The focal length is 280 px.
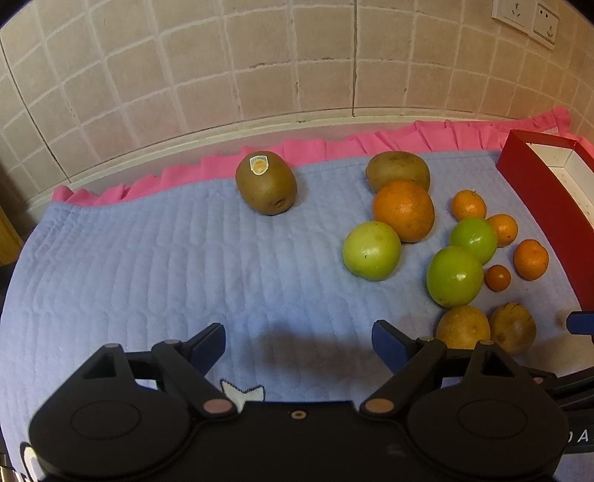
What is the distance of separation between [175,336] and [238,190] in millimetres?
168

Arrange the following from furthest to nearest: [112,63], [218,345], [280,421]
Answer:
[112,63]
[218,345]
[280,421]

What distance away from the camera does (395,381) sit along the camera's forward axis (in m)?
0.07

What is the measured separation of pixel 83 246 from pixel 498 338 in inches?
15.50

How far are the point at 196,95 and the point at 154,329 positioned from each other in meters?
0.27

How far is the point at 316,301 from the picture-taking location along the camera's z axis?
0.22m

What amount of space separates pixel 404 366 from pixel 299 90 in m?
0.33

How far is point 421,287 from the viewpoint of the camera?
0.22 metres

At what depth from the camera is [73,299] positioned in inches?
7.15

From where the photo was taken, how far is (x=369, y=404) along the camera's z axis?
0.199ft

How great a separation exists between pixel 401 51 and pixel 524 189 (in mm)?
237

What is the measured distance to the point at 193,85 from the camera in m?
0.27

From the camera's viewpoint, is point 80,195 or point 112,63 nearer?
point 112,63

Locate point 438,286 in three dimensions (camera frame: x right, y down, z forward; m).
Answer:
(0.109, 0.019, 0.195)

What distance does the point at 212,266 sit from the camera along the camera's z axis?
0.765 feet

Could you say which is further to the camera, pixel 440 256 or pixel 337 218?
pixel 337 218

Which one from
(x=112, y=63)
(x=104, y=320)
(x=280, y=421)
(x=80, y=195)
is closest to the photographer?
(x=280, y=421)

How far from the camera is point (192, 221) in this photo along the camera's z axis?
259mm

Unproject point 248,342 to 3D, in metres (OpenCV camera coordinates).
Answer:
(-0.037, 0.061, 0.204)

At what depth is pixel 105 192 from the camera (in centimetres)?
29.1

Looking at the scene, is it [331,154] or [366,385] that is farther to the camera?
[331,154]

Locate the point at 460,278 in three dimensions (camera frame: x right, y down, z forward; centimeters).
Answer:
(12.4, 1.3, 18.6)

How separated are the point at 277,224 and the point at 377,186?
0.348ft
